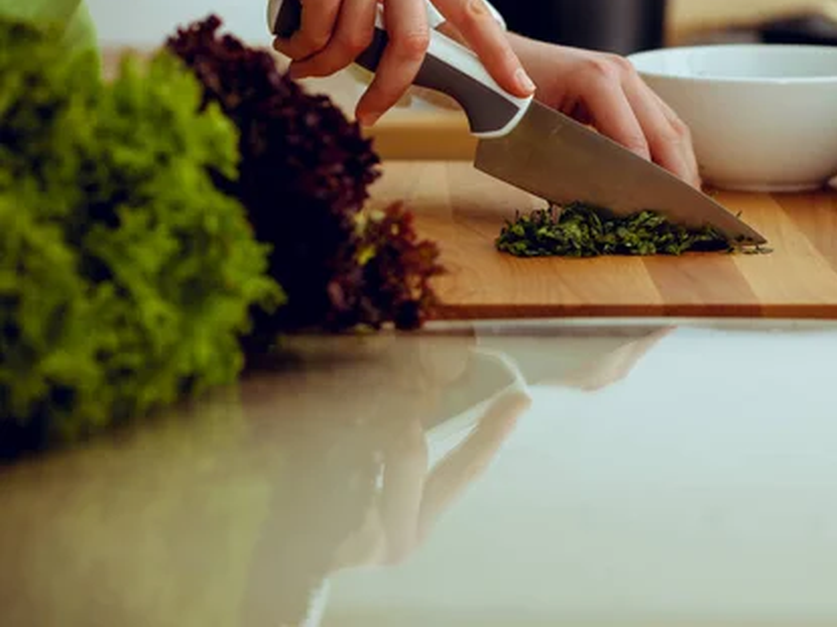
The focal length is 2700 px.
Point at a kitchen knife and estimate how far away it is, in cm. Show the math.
Position in the image: (543, 142)
Edges: (273, 1), (761, 242)
Size in pixels = √((761 − 273)² + (242 − 1)²) = 544 px
Actual size ≈ 32.7 cm
Distance = focal length × actual size ÷ size in pixels = 2700 × 32.7 ÷ 544 = 162.3 cm
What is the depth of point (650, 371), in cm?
140.2
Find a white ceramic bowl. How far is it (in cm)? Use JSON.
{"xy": [775, 109], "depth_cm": 180.3}
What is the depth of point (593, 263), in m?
1.585
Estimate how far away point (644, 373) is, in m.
1.399
